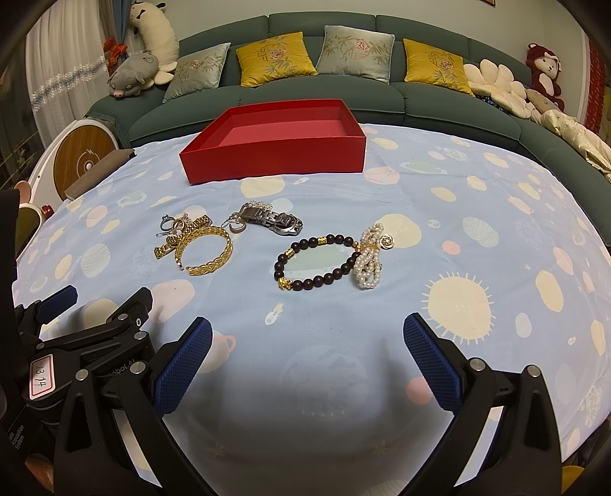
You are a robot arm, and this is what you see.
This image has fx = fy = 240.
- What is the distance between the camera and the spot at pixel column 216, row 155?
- 0.263 m from the camera.
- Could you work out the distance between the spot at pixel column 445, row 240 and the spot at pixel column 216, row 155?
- 0.277 m
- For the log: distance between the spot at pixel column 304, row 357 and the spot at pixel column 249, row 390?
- 0.041 m or so.
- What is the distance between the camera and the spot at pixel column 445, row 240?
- Around 0.198 m.
